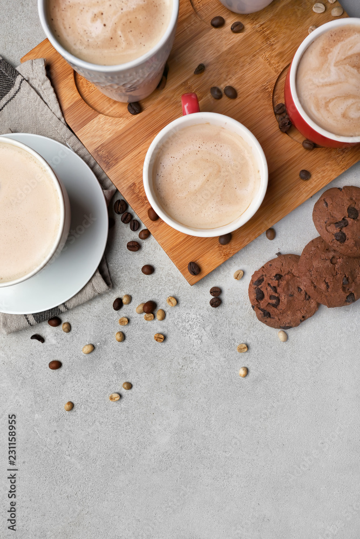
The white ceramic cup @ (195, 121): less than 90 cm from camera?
Yes.
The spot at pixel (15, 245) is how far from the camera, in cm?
Approximately 41.2 cm.
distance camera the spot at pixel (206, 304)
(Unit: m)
Approximately 0.487 m.
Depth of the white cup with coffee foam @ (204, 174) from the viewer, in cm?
Approximately 41.6 cm.
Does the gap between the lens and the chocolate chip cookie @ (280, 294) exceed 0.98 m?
No.
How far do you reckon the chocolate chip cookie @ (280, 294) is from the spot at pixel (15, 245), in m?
Approximately 0.221 m.
